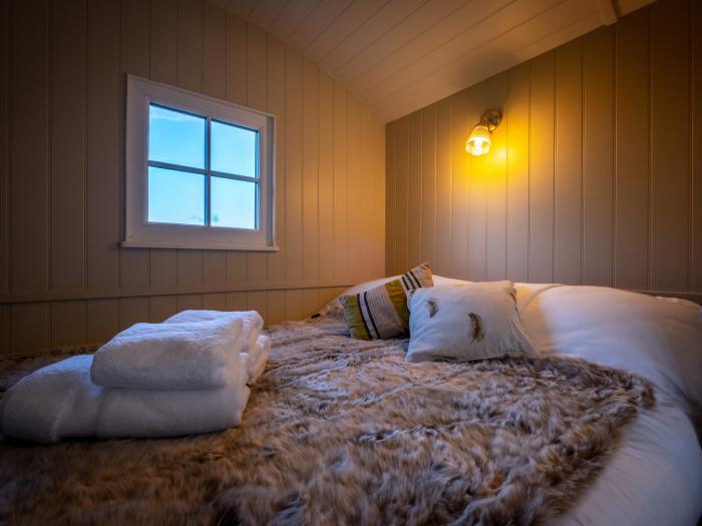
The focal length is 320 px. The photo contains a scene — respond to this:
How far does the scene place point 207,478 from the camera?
45cm

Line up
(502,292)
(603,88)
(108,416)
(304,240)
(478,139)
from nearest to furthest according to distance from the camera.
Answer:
1. (108,416)
2. (502,292)
3. (603,88)
4. (478,139)
5. (304,240)

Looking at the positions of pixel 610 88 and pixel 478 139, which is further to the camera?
pixel 478 139

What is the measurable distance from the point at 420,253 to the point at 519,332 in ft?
3.71

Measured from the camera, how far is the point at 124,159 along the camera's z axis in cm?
147

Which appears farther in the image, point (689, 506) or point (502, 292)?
point (502, 292)

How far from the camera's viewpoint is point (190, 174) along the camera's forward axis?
1.68 meters

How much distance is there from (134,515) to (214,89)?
185 centimetres

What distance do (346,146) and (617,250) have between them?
1.60 meters

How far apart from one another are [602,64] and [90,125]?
2.20m

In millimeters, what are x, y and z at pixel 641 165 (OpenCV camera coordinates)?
(1148, -385, 1284)

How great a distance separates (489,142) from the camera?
172 centimetres

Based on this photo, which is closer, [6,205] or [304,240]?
[6,205]

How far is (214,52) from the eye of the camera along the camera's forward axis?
1.70 metres

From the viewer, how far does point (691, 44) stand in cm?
117

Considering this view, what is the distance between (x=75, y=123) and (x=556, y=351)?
204 cm

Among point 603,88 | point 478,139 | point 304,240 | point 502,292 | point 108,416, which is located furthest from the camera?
point 304,240

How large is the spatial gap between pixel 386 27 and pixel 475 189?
96 cm

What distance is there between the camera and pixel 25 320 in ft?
4.25

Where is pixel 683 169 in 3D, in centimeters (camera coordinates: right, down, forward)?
(122, -34, 119)

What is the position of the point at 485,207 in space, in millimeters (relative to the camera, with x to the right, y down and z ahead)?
(737, -301, 1774)

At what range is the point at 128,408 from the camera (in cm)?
57

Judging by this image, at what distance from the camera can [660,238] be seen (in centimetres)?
124
